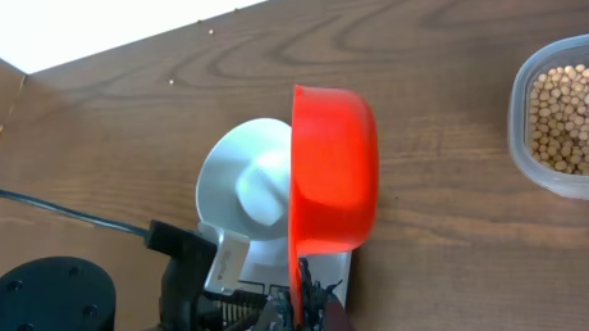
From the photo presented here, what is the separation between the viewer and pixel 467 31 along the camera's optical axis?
426 millimetres

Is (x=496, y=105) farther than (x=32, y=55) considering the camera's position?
No

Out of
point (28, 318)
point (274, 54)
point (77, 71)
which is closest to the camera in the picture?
point (28, 318)

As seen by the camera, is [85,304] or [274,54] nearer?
[85,304]

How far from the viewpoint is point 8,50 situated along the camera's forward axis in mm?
876

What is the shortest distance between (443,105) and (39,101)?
823 millimetres

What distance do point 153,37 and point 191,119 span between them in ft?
0.782

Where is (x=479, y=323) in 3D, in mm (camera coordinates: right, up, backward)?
(142, -121, -314)

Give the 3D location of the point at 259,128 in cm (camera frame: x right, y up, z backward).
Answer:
(-3.3, 3.4, -39.8)

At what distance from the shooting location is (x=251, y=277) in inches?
15.96

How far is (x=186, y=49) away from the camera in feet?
2.186

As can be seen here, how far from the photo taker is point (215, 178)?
0.416 m

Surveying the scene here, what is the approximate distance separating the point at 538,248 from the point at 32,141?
860 millimetres

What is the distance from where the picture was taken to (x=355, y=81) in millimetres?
470

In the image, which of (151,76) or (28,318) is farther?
(151,76)

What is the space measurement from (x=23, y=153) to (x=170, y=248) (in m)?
0.695

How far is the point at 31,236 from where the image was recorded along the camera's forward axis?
2.203 ft

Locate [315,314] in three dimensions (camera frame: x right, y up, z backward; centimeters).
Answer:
(0.4, -3.1, -8.5)

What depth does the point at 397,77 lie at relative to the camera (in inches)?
17.48

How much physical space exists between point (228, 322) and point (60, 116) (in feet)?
2.075

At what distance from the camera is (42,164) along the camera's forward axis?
74.9cm

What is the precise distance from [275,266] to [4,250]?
1.858 ft

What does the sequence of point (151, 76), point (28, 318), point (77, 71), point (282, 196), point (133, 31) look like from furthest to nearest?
point (77, 71), point (133, 31), point (151, 76), point (282, 196), point (28, 318)
